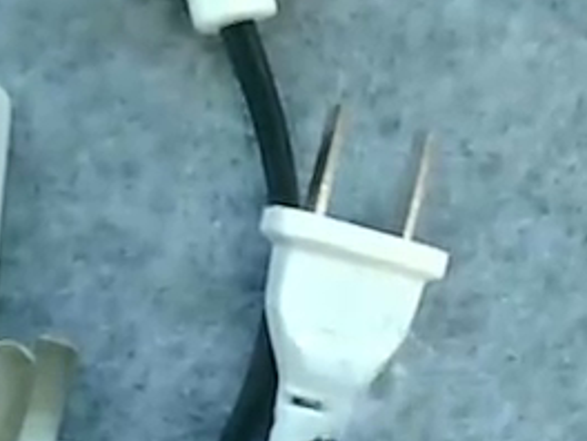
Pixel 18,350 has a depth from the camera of thirteen centimetres.
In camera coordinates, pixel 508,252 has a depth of fourteen centimetres.
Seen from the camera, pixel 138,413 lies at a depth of fourteen centimetres.
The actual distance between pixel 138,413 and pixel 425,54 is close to six centimetres.
